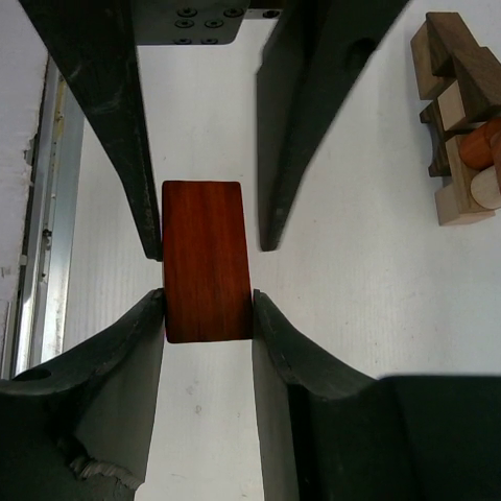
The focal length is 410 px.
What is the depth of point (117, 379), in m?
0.082
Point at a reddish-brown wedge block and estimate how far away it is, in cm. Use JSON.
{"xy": [207, 270], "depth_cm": 14.2}
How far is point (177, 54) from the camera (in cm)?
35.8
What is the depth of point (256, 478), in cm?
30.7
